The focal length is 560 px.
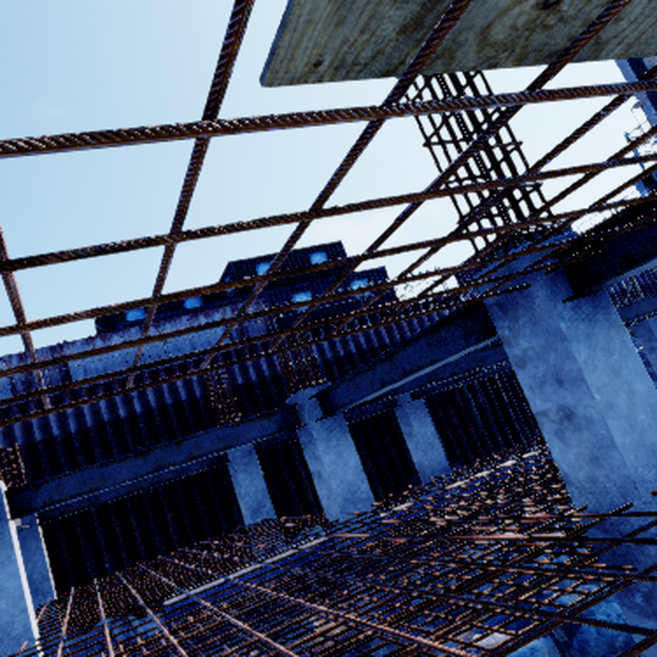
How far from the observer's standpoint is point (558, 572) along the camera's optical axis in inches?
125

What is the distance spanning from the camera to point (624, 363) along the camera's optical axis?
4.55m

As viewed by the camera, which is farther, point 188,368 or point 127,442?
point 188,368

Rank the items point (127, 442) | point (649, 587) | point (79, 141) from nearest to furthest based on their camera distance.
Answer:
point (79, 141) → point (649, 587) → point (127, 442)

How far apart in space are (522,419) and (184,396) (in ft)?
56.8

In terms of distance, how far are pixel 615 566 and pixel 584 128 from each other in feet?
12.1

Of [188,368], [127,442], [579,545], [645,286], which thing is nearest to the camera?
[579,545]

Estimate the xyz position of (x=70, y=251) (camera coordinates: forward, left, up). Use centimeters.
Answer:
(137, 66, 20)

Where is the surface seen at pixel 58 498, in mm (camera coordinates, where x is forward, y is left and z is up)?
(7196, 3702, -2324)

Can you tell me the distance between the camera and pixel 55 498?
7.18 m

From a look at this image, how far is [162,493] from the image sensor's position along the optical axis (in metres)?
16.4

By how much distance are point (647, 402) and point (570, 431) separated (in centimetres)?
57

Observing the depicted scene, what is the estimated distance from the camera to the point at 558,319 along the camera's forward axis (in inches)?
175

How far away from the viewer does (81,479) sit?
739cm

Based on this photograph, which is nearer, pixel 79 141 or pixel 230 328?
pixel 79 141

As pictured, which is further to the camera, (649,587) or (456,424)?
(456,424)

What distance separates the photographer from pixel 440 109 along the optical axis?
1.38m

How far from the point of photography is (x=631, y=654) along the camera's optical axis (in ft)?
7.13

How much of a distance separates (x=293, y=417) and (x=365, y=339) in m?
12.5

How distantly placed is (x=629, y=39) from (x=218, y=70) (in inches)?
56.1

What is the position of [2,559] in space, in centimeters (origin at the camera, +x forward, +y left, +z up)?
(648, 408, -289)

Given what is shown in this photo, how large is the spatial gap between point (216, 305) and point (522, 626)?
1646 cm

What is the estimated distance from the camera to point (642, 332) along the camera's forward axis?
67.1 ft
